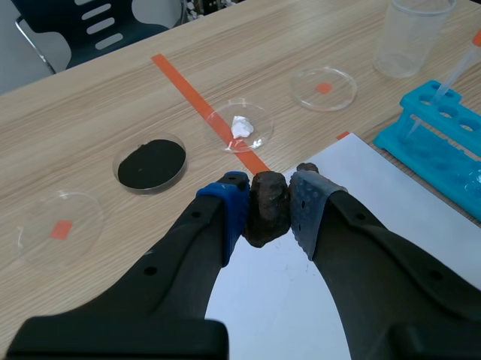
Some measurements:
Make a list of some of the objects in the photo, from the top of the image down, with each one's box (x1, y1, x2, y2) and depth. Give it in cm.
1. clear plastic cup: [374, 0, 457, 78], 36.5 cm
2. dark green chair: [12, 0, 168, 74], 95.1 cm
3. orange tape strip: [152, 54, 269, 175], 35.5 cm
4. clear petri dish: [291, 67, 357, 112], 42.0 cm
5. blue test tube rack: [374, 80, 481, 220], 33.4 cm
6. orange tape strip: [316, 82, 333, 94], 42.2 cm
7. clear petri dish: [205, 98, 274, 153], 38.6 cm
8. white crumpled piece: [231, 116, 254, 139], 36.8 cm
9. petri dish with black powder: [113, 133, 186, 195], 35.7 cm
10. white paper sheet: [206, 134, 481, 360], 26.1 cm
11. clear petri dish: [16, 190, 104, 270], 31.7 cm
12. orange tape strip: [50, 220, 73, 240], 31.6 cm

